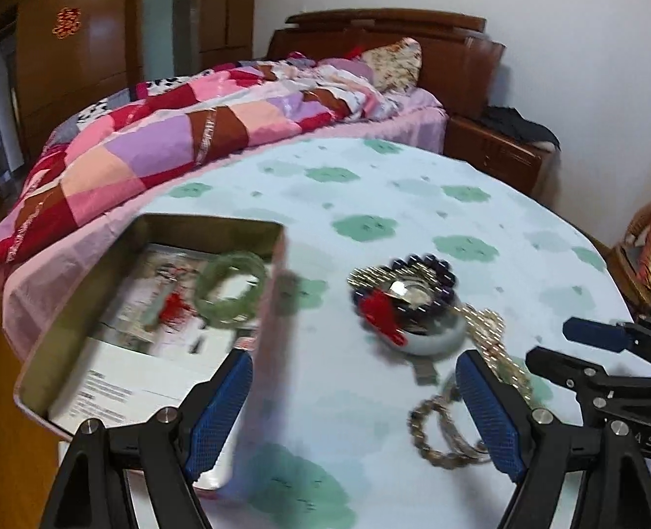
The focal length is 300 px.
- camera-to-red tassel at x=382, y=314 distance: 181 millimeters
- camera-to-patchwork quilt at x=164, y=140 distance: 691 millimeters
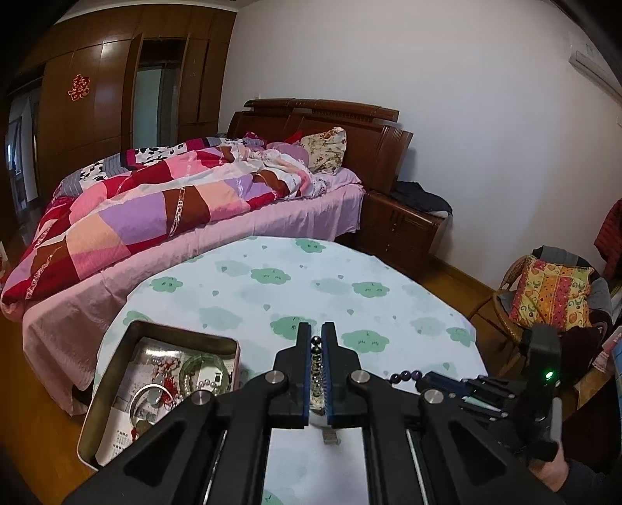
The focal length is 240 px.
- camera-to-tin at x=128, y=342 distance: 223 millimeters
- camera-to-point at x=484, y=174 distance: 1231 millimeters
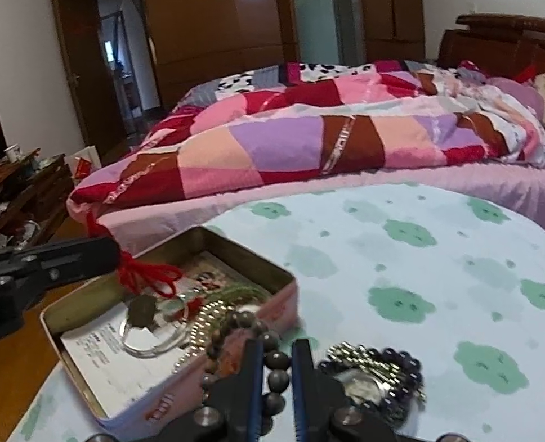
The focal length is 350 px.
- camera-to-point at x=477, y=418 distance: 187 millimeters
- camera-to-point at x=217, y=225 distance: 459 millimeters
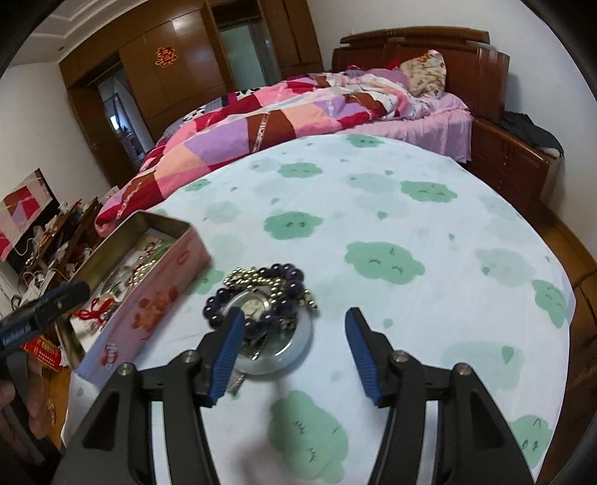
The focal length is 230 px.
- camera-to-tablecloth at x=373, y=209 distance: 232 millimeters
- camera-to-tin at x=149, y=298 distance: 181 millimeters
